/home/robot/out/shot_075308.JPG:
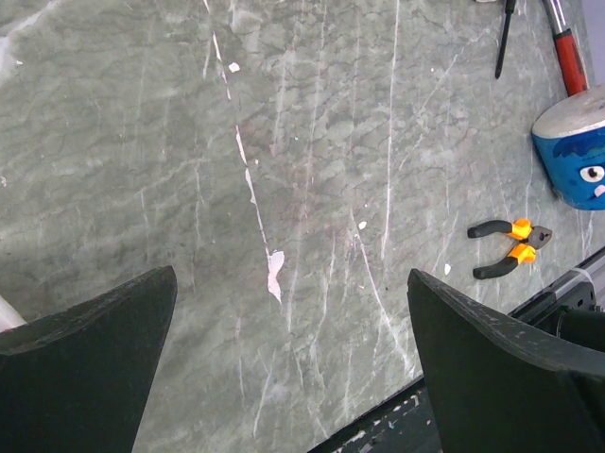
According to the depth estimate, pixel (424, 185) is 14 inches from the camera.
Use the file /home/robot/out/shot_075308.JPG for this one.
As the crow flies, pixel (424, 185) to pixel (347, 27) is 6 inches.
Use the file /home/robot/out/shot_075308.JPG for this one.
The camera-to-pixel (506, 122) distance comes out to 17 inches.
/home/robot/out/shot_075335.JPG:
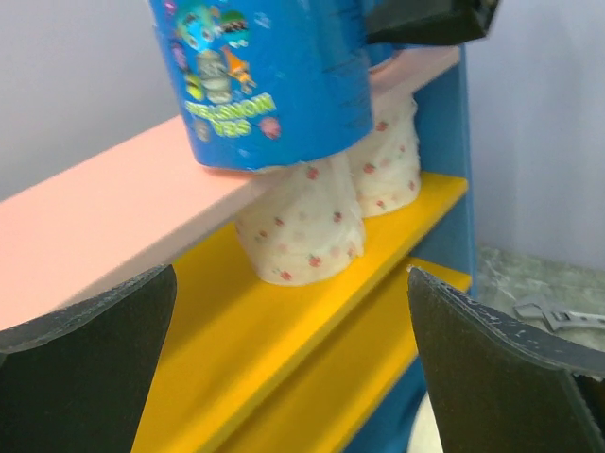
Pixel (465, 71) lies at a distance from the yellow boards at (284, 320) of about 11 inches.
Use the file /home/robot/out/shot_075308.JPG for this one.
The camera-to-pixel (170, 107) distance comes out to 9 inches.
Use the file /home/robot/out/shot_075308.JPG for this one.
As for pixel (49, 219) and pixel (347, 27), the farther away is pixel (347, 27).
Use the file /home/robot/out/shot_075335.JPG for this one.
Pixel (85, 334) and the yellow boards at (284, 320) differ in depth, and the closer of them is pixel (85, 334).
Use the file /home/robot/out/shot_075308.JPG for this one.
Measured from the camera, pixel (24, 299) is 7 inches away.
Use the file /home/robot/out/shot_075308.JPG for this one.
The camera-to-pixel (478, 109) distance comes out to 16 inches.
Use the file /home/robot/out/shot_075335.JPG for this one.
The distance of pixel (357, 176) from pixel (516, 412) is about 12 inches.
